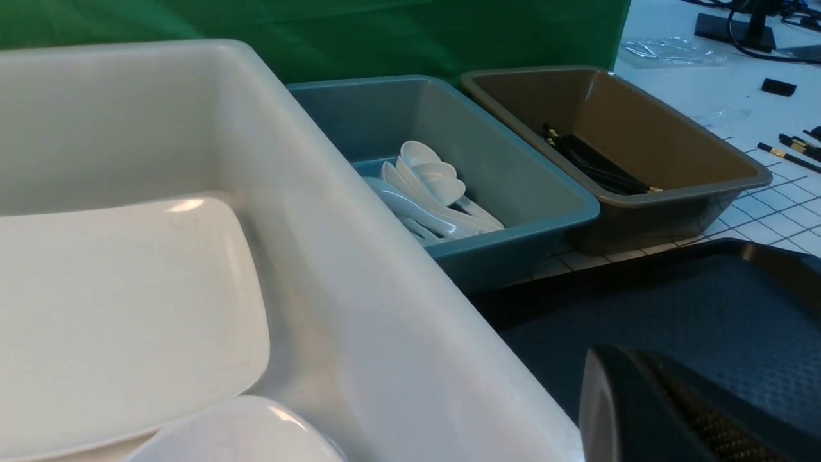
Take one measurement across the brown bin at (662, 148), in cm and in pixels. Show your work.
Actual size ~ 31.5 cm
Opposite edges: (463, 76), (704, 228)
Size in the image = sqrt((704 - 463)**2 + (228 - 76)**2) = 285 px
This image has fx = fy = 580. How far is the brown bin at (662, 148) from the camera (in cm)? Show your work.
Distance = focal length * actual size / size in the image = 580 * 31.5 / 285 = 64.1 cm
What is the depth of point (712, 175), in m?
0.65
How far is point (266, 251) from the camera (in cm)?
51.2
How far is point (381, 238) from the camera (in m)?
0.33
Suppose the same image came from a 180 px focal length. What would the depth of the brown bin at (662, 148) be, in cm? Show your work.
Distance = focal length * actual size / size in the image = 180 * 31.5 / 285 = 19.9 cm
